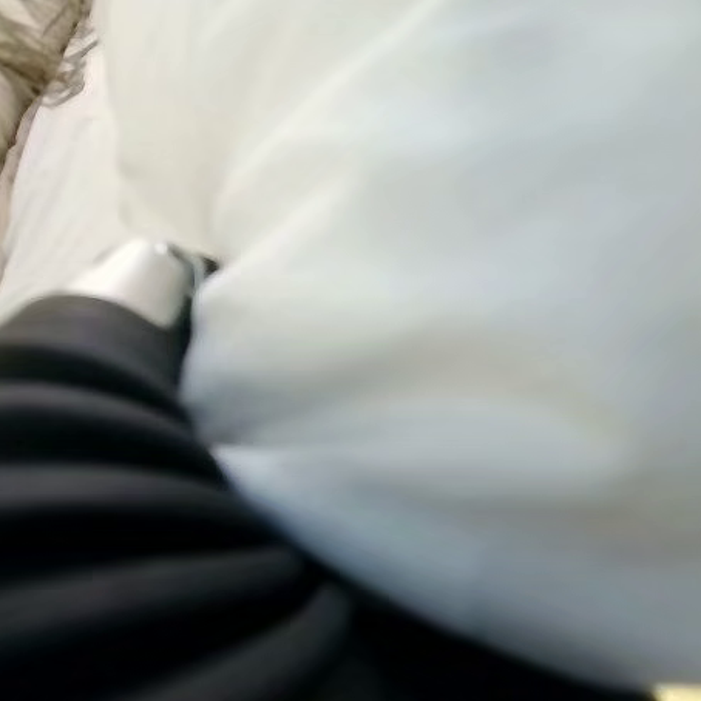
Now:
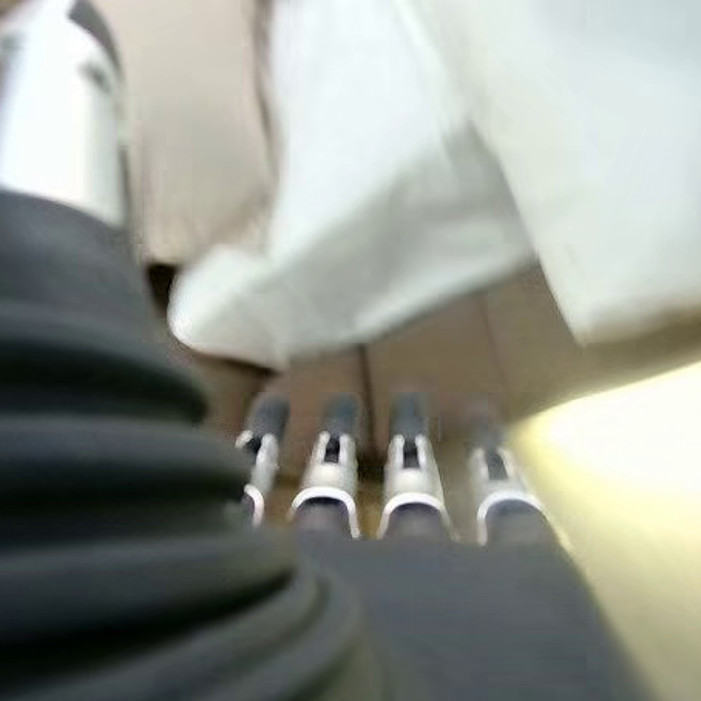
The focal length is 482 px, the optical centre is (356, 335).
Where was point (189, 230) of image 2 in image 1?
out of view
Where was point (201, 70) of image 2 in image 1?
out of view
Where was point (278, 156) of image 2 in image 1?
out of view
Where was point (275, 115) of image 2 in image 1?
out of view
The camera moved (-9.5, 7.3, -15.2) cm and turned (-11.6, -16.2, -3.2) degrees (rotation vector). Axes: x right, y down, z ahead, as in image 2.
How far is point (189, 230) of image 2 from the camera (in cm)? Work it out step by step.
Match in image 1: out of view, so can't triangulate
Depth ~ 70.9 cm
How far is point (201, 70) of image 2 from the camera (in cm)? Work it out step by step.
Match in image 1: out of view, so can't triangulate
Depth ~ 76.9 cm
